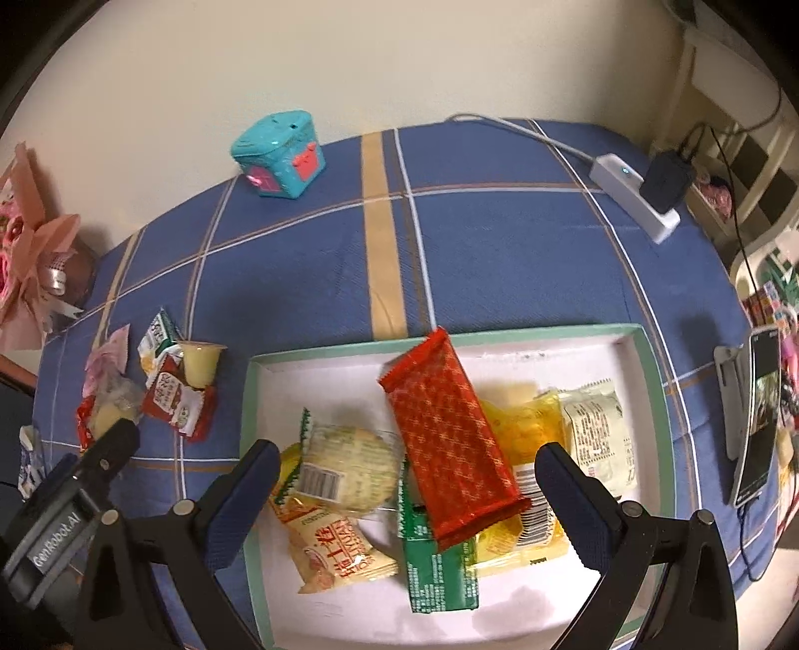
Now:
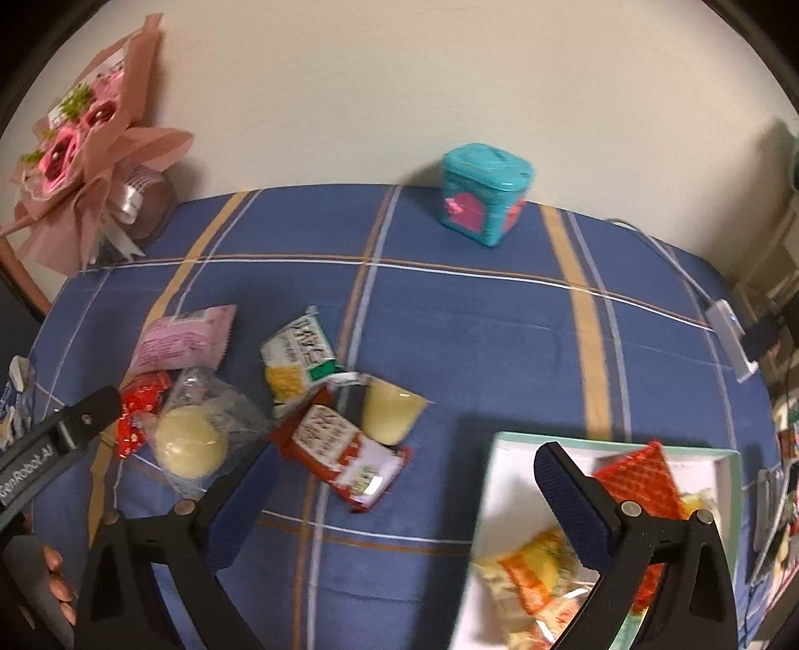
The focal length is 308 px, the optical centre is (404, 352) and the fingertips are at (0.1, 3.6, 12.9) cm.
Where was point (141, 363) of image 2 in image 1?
[87, 387]
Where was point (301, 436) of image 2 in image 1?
[156, 397]
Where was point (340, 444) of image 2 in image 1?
[172, 395]
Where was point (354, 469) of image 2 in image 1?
[178, 410]
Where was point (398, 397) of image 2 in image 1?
[196, 351]
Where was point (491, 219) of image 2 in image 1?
[278, 177]
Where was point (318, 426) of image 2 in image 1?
[162, 386]
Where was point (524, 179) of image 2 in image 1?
[292, 130]
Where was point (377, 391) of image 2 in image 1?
[182, 351]
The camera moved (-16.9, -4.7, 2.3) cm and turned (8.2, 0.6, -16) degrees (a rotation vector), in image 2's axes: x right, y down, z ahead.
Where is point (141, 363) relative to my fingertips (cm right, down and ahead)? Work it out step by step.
Match in image 1: (87, 387)
Lens distortion: too large to triangulate
Depth ≈ 19.7 cm
Right of the camera ≈ -23.2 cm
Down from the camera ≈ 1.0 cm
Offset = (right, down, depth) - fingertips = (-23.2, 1.0, 19.7) - (0.1, 3.6, 12.9) = (-23.3, -2.6, 6.8) cm
Between the fingers? no
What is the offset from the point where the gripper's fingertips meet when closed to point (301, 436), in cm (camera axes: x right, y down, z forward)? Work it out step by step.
Match in image 1: (156, 397)
Lens distortion: too large to triangulate
Depth ≈ 18.0 cm
Right of the camera ≈ -6.4 cm
Down from the camera ≈ 5.3 cm
Offset = (right, down, depth) - fingertips = (-6.4, 5.3, 18.0) - (0.1, 3.6, 12.9) = (-6.5, 1.7, 5.1) cm
Between the fingers? no
